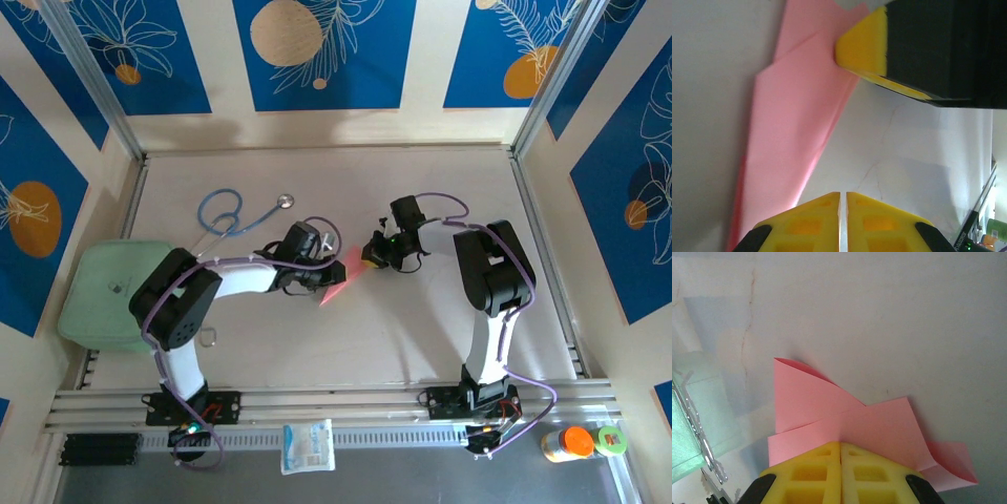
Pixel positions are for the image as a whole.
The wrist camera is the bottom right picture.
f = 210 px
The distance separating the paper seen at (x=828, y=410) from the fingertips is 2 centimetres.
